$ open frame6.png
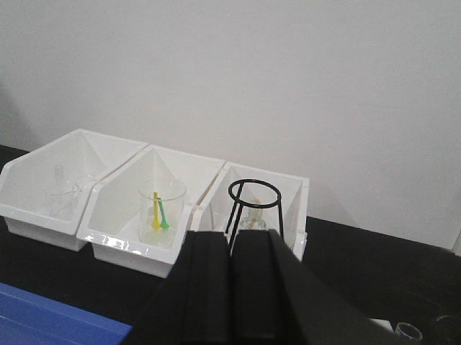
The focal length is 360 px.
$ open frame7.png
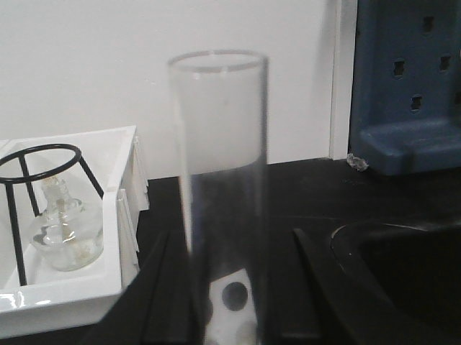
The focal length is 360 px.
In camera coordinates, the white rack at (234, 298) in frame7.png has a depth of 3.6 inches.
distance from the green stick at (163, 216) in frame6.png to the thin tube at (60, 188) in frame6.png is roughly 8.8 inches
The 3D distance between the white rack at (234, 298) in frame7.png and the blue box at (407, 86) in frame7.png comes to 20.4 inches.
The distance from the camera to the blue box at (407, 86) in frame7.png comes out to 20.4 inches.
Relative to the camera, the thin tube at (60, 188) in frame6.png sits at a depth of 25.9 inches.
